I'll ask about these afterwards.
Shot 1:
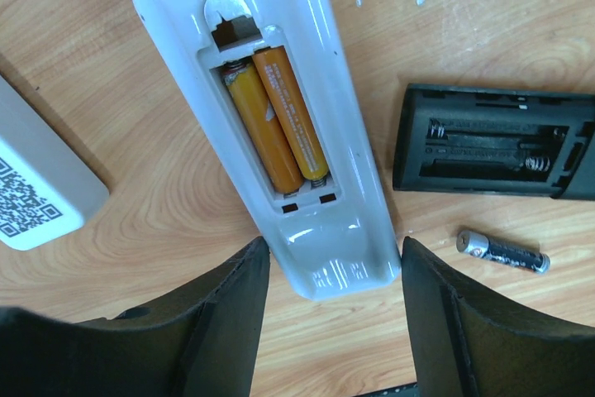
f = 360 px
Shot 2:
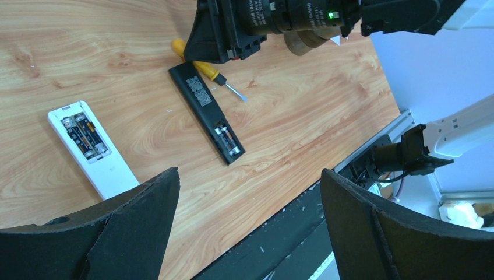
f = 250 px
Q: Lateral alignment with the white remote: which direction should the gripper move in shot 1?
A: left
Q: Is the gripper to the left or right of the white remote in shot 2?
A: right
